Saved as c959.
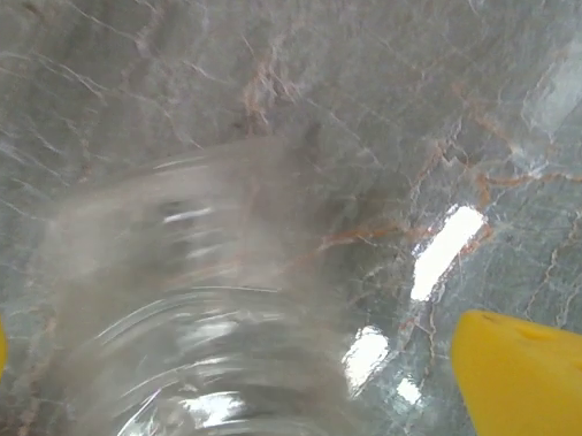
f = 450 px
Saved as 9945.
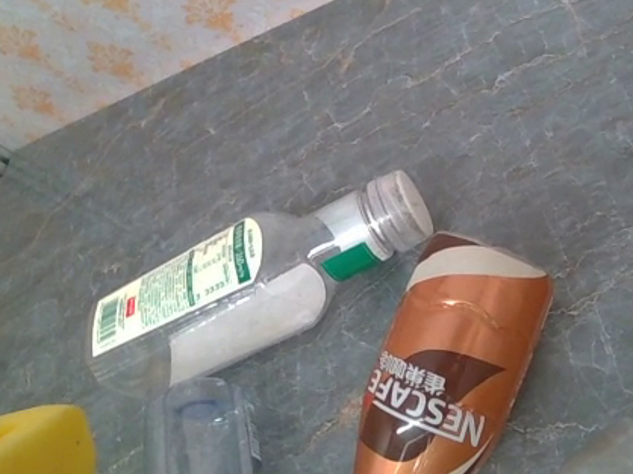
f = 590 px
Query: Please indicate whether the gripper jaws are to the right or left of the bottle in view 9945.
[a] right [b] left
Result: b
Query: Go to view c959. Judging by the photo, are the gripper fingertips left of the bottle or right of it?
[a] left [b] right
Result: b
